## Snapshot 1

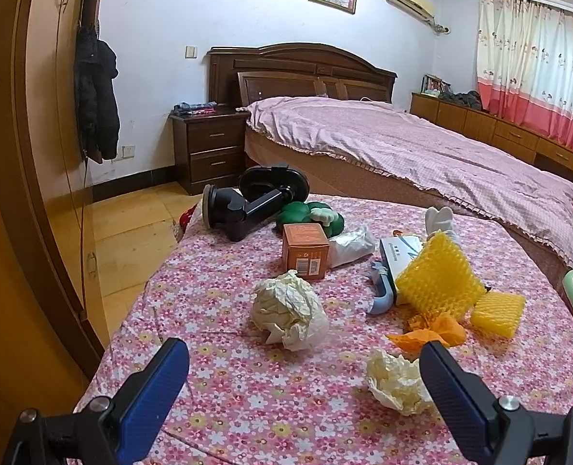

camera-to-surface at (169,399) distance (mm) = 84
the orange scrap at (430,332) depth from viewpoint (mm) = 214
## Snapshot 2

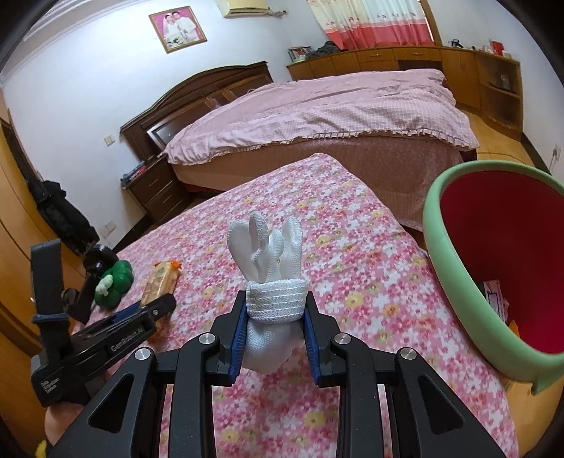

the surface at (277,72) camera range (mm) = 2518
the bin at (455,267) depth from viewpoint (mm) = 102
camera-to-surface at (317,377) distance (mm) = 63
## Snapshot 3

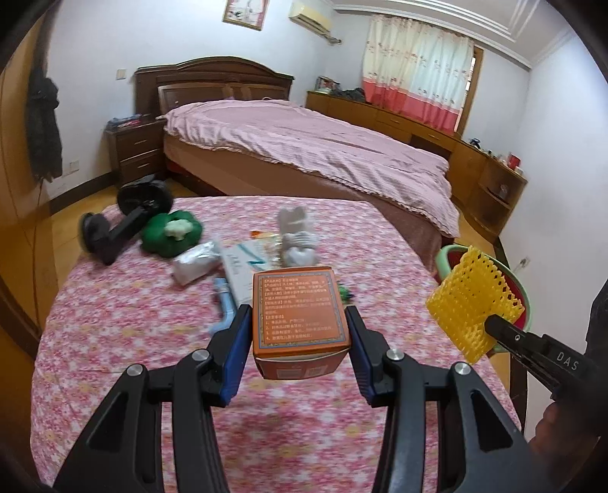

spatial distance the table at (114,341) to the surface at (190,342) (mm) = 89
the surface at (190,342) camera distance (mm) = 198
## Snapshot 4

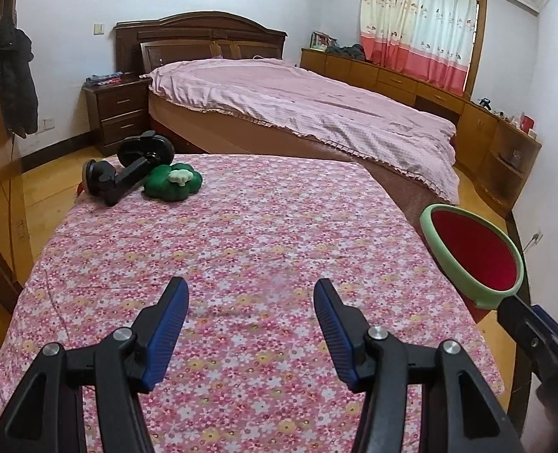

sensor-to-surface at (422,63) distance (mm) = 2506
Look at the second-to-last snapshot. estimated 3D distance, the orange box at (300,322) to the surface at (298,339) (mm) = 8
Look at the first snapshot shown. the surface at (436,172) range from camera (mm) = 1029
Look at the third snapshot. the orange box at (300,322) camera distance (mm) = 101
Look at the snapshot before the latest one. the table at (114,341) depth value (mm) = 170
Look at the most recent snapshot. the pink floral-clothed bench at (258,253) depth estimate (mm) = 317
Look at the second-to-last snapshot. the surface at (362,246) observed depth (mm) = 373
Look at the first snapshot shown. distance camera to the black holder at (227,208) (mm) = 366
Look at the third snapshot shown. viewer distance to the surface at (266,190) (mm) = 1088
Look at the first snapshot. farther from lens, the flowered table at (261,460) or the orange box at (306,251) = orange box
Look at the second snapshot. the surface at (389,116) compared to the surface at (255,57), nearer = surface at (389,116)
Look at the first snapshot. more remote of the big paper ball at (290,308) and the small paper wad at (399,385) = big paper ball
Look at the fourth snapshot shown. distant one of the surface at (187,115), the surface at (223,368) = surface at (187,115)
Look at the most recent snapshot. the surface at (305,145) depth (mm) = 1018
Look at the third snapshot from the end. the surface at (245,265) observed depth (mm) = 110
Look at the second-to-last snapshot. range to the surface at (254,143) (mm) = 1068
